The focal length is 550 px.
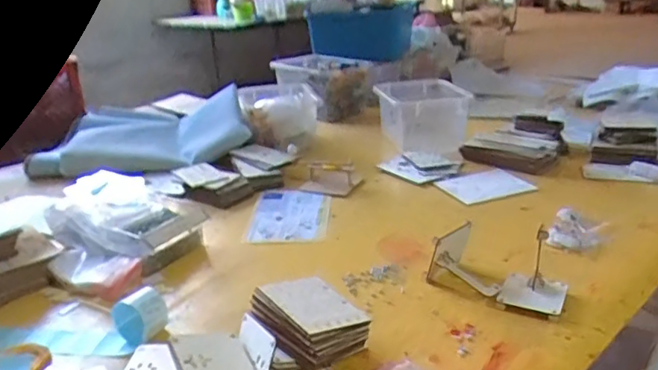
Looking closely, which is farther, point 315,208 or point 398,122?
point 398,122

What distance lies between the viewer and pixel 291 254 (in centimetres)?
85.6

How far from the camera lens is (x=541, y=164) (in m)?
1.084

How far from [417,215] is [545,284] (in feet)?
0.882

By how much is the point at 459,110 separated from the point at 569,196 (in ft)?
1.336

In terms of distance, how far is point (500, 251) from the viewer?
82.2cm

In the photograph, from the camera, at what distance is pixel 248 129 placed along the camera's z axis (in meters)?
1.257

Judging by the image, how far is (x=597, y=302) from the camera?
2.246 ft

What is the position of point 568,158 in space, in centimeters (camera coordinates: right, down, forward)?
(48.1, -5.3, 111.4)

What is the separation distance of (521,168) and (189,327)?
70.6 centimetres

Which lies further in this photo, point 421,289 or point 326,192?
point 326,192

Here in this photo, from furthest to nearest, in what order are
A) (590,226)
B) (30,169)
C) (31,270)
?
(30,169)
(590,226)
(31,270)

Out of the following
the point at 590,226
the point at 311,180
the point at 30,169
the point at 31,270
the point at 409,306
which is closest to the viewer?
the point at 409,306

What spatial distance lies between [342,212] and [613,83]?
3.174ft

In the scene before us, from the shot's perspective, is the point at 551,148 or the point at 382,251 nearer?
the point at 382,251

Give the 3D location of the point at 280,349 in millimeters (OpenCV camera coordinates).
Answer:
(-50, 171, 577)

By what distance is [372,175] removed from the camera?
1.162 metres

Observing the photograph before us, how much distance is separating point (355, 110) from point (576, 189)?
2.713 ft

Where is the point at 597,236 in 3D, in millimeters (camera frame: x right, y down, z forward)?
(408, 77, 840)

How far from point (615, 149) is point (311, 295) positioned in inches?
30.20

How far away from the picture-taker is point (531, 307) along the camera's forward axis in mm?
661

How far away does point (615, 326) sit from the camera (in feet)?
2.153

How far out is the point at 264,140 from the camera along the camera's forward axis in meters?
1.332
